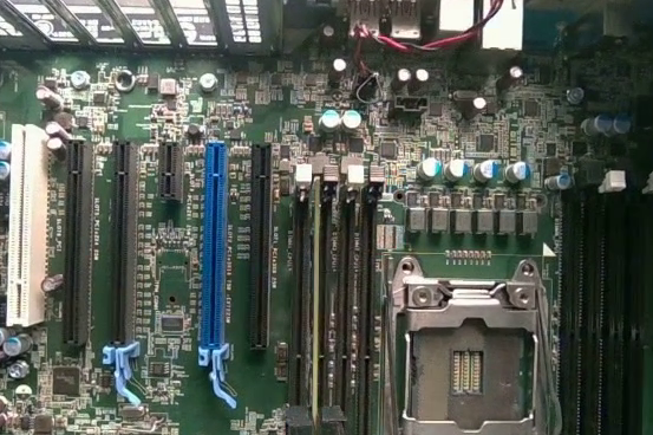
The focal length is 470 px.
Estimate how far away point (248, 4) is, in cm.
16.9
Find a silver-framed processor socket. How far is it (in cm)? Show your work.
Pixel: (465, 367)
Edge pixels: (385, 360), (551, 364)
Span in pixels = sqrt((551 - 385)^2 + (364 - 360)^2) = 166 px
True span: about 7.7 cm
Distance = focal length * true span / span in pixels = 470 * 7.7 / 166 = 21.8 cm
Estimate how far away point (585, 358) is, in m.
0.21
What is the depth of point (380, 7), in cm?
20.2
